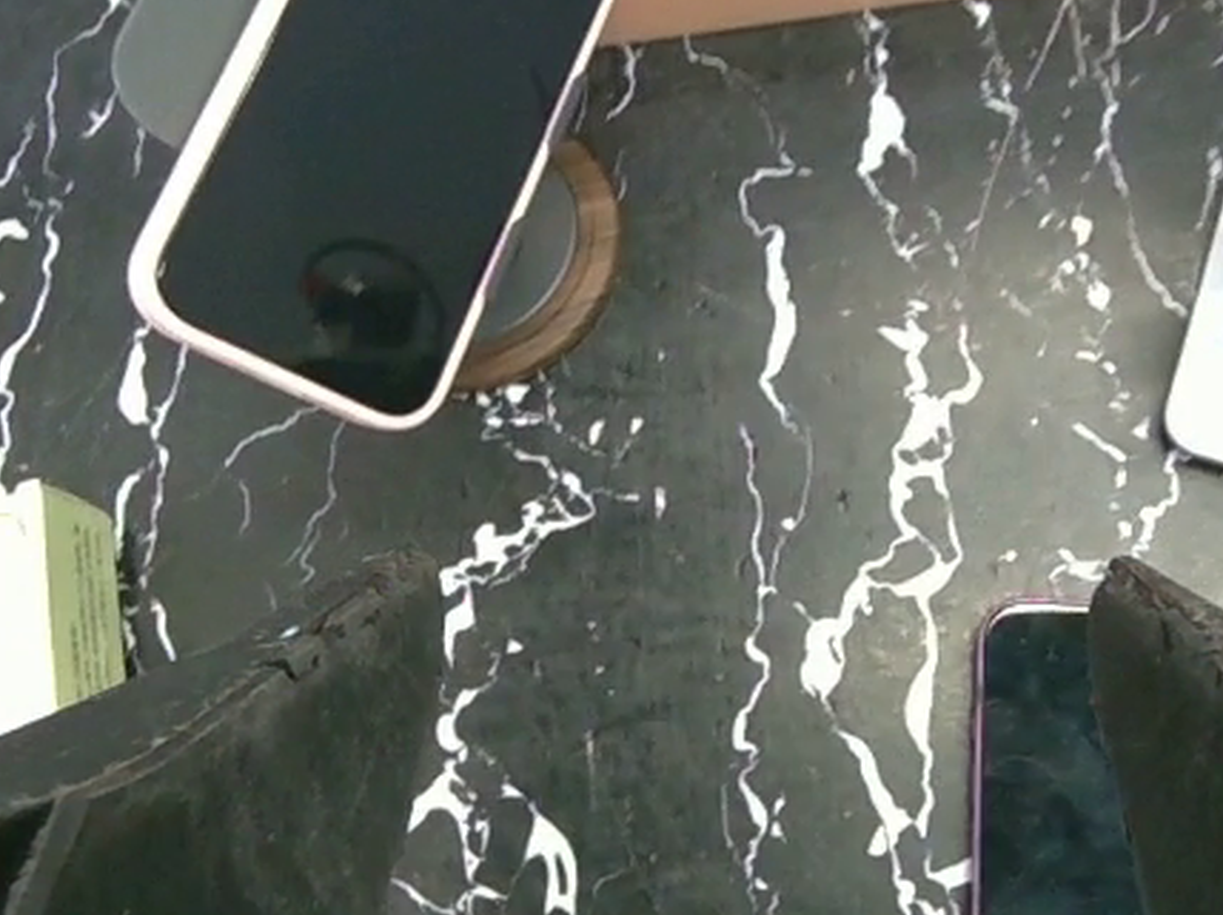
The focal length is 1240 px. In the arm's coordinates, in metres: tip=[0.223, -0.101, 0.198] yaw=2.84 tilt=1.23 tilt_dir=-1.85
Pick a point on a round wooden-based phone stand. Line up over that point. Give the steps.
Round wooden-based phone stand: at (540, 295)
Spot straight below the gripper: (823, 743)
Gap right in the picture: about -0.080 m
Gap up in the picture: about 0.127 m
Picture right, in the arm's axes = (cos(yaw), sin(yaw)) = (cos(2.84), sin(2.84)) = (-0.955, 0.297)
Picture up, in the arm's axes = (-sin(yaw), cos(yaw)) = (-0.297, -0.955)
Move = gap right * picture right + gap up * picture up = -0.080 * (-0.955, 0.297) + 0.127 * (-0.297, -0.955) = (0.039, -0.145) m
Target = tip + move = (0.223, -0.101) + (0.039, -0.145) = (0.262, -0.246) m
Length of the move = sqrt(0.039^2 + (-0.145)^2) = 0.150 m
Already lined up (within 0.02 m)? 0.150 >= 0.02, so no
